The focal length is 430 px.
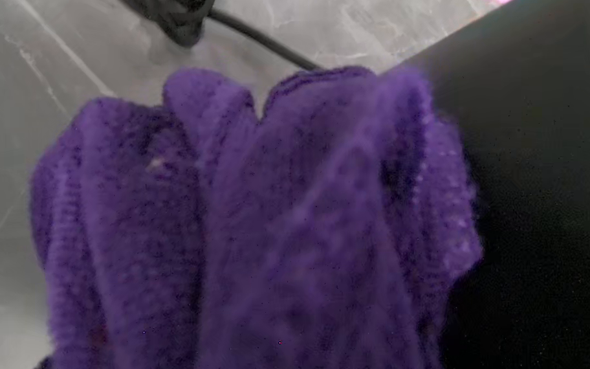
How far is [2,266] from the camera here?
0.176m

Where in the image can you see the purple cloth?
(251, 272)

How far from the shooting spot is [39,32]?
0.196 metres

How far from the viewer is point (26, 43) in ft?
0.632

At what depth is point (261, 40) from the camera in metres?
0.258

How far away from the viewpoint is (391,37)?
32.5 centimetres

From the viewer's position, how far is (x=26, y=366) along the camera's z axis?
0.575 ft

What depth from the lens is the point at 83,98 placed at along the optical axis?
0.658 feet
